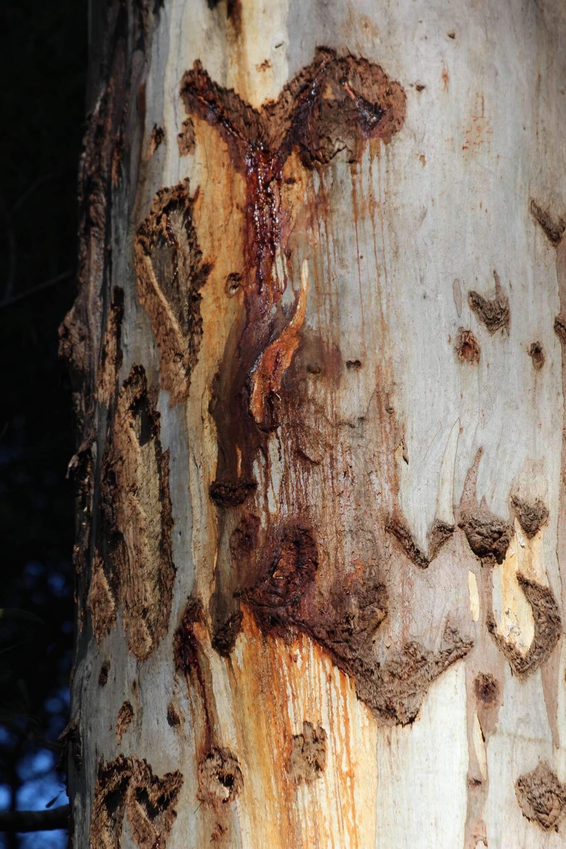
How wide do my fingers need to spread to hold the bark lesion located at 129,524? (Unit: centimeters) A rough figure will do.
Something like 6 cm.
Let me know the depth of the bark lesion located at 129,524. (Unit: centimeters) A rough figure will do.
Approximately 102 cm.
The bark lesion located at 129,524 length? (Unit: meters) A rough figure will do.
About 0.24 m, I think.
